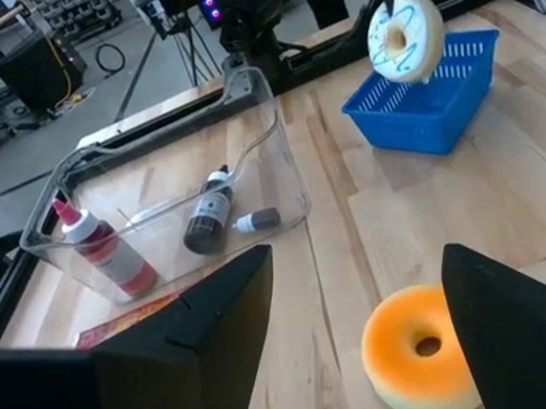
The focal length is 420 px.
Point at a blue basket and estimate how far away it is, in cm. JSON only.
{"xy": [412, 116], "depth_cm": 38.7}
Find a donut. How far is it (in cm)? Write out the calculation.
Pixel: (405, 35)
Endpoints: (381, 75), (430, 2)
Size in pixels = sqrt((430 - 381)^2 + (75 - 2)^2) = 88 px
Real size ≈ 7.3 cm
Depth = focal length * real size / size in pixels = 420 * 7.3 / 88 = 34.8 cm
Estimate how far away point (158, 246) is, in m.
0.391
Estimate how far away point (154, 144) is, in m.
0.651
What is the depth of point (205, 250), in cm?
41.1
